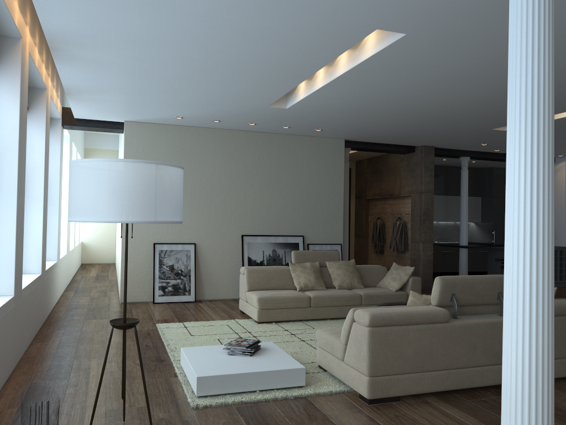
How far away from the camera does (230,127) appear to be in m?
8.49

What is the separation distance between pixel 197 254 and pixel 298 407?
5094 millimetres

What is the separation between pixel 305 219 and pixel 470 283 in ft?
16.6

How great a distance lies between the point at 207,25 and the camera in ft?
13.3

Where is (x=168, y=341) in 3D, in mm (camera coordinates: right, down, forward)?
(-1289, 1445, 5510)

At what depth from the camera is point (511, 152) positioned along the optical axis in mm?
1877

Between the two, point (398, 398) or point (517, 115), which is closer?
point (517, 115)

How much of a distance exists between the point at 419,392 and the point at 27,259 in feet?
15.9

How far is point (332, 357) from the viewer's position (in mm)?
4306

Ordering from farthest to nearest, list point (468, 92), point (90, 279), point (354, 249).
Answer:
point (354, 249) > point (90, 279) > point (468, 92)

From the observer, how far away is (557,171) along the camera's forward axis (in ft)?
37.7

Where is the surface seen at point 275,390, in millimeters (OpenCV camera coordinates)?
(-60, 1434, 3955)

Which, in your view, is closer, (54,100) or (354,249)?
(54,100)

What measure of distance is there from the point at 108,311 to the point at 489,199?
34.6 feet

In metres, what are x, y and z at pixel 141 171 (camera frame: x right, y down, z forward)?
(-0.82, -0.24, 2.85)

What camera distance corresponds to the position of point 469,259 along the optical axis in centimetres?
1312

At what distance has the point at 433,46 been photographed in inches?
175

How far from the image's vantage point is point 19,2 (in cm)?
427

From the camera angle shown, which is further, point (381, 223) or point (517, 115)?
point (381, 223)

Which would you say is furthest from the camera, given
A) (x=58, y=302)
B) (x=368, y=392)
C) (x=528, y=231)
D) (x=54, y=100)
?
(x=58, y=302)

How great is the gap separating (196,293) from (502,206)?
921cm

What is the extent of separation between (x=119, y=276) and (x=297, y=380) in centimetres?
569

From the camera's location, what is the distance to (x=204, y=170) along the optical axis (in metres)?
8.50
